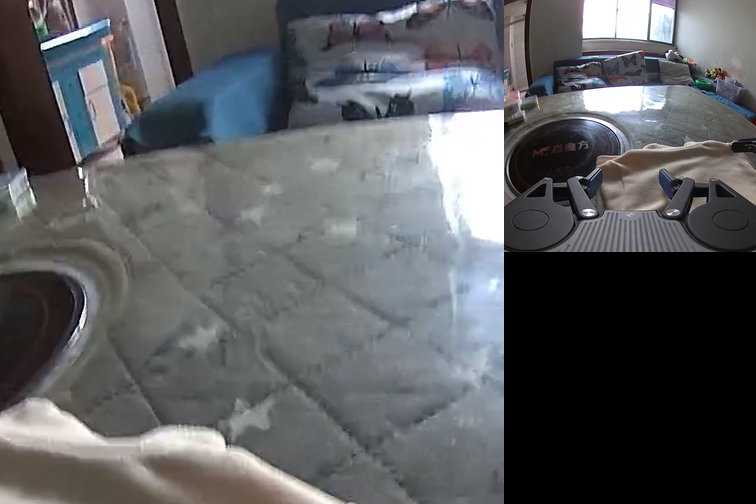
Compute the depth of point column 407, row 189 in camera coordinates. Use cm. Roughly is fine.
42

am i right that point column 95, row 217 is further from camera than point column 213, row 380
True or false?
True.

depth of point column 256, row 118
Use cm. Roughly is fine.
171

